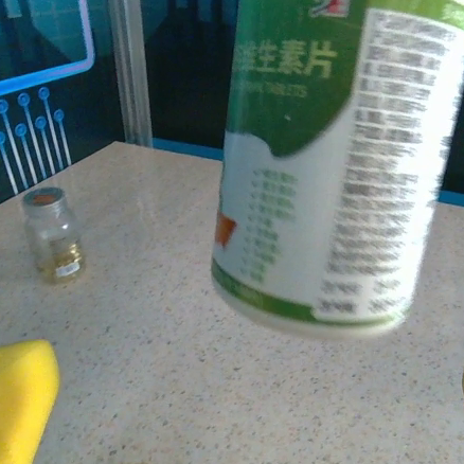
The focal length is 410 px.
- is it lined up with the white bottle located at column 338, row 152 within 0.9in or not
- Nope.
